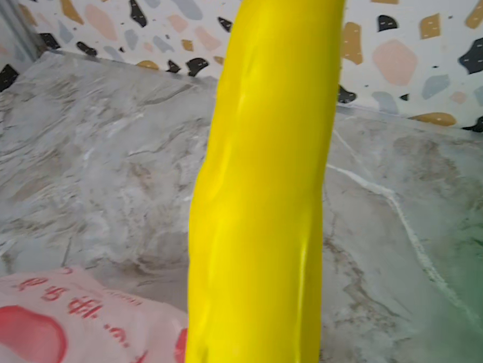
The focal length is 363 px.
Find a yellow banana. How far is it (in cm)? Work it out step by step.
Pixel: (261, 215)
Endpoints: (189, 221), (322, 235)
Size in the image = √((322 − 189)² + (235 − 221)²) = 134 px
Actual size ≈ 3.0 cm
Depth = focal length × actual size / size in the image = 363 × 3.0 / 134 = 8.1 cm
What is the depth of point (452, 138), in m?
0.475
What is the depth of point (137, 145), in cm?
54.4
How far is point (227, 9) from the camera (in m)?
0.519
